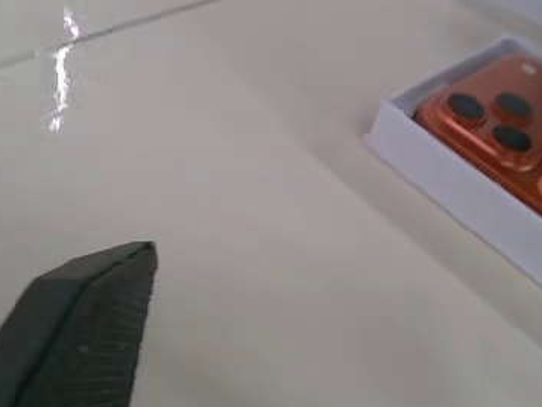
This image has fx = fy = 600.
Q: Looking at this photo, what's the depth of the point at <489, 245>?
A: 19.0 cm or so.
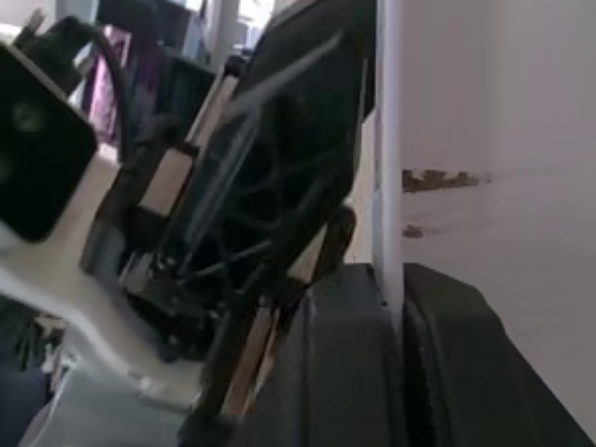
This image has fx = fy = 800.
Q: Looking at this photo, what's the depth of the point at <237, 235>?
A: 15.7 cm or so.
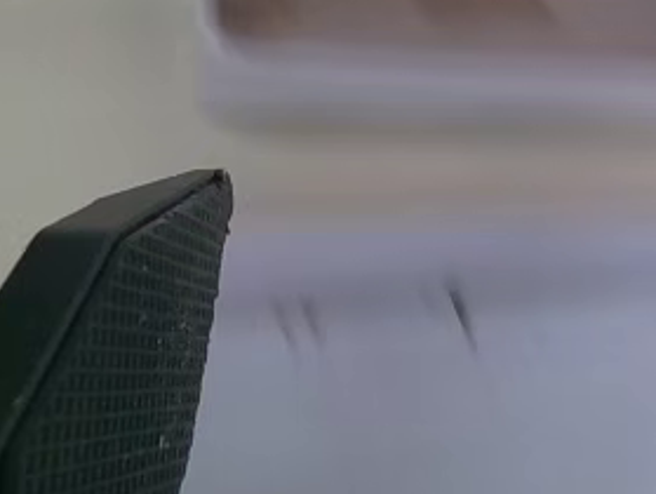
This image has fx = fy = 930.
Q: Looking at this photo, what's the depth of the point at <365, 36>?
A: 24.5 cm or so.
